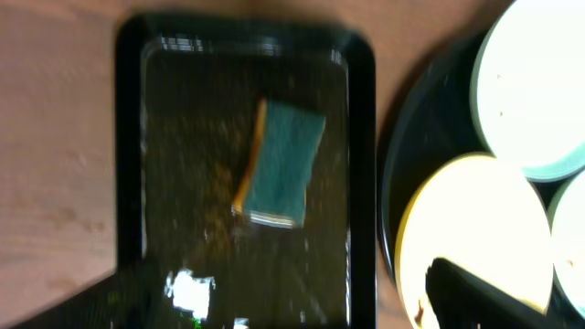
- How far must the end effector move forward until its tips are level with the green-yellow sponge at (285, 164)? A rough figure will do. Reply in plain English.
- The axial distance from the jaws to the green-yellow sponge at (285, 164) is 5 in.
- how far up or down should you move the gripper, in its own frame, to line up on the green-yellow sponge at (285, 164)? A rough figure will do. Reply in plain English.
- The up/down move of the end effector in its own frame that lines it up with the green-yellow sponge at (285, 164) is 1 in down.
